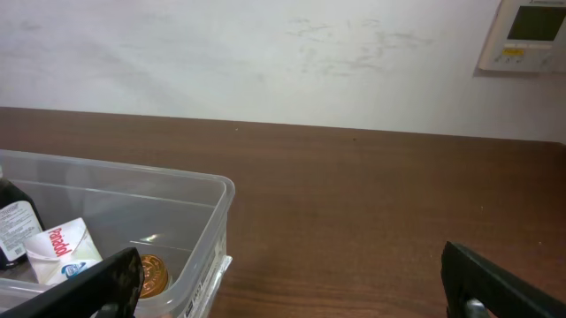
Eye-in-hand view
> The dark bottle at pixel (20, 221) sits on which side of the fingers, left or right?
left
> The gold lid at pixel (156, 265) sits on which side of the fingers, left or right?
left
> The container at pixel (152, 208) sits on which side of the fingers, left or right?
left
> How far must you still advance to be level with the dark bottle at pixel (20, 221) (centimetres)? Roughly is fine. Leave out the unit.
15
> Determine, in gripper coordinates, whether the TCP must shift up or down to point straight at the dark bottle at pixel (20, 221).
down
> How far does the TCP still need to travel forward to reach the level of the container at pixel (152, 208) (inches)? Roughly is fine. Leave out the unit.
7
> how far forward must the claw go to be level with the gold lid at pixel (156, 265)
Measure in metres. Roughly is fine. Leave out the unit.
0.10
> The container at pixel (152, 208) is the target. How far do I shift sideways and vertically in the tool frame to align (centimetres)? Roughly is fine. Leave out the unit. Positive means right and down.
-13, 9
